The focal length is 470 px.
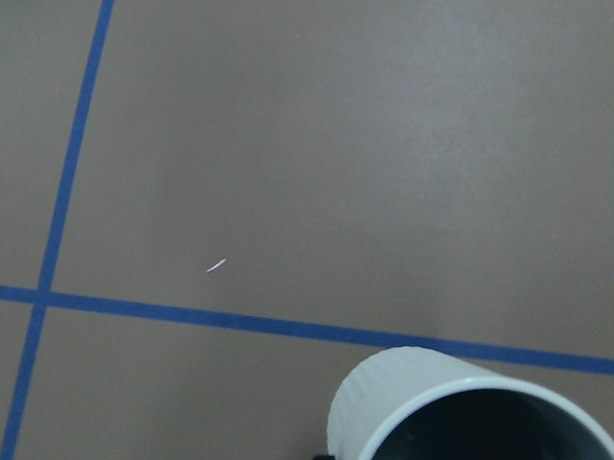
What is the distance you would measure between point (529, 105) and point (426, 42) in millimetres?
88

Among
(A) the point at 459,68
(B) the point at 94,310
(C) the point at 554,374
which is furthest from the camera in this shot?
(A) the point at 459,68

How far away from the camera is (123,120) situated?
350 millimetres

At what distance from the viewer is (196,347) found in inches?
12.25

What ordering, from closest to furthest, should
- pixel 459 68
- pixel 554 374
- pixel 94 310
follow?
pixel 554 374, pixel 94 310, pixel 459 68

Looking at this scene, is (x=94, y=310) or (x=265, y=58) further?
(x=265, y=58)

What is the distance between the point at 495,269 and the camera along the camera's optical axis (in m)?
0.311

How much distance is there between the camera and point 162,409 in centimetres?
30.4

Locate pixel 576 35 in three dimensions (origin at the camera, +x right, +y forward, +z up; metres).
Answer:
(0.199, 0.345, 0.144)

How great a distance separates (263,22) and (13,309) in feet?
0.916

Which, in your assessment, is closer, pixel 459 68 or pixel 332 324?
pixel 332 324

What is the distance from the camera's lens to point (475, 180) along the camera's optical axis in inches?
12.80

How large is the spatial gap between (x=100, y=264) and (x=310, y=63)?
212 millimetres

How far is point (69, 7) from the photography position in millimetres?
375

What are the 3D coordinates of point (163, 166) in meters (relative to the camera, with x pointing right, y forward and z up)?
(-0.105, 0.340, 0.047)

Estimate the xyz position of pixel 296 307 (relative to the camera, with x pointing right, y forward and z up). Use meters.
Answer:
(-0.007, 0.313, -0.052)

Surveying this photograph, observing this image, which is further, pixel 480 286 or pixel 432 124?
pixel 432 124

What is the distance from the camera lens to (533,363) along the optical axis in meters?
0.298

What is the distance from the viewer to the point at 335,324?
31.0 centimetres

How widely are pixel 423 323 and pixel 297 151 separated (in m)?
0.148

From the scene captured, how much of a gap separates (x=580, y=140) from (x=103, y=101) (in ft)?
1.147

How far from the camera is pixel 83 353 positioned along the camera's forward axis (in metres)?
0.314

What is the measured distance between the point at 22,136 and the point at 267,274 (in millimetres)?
218
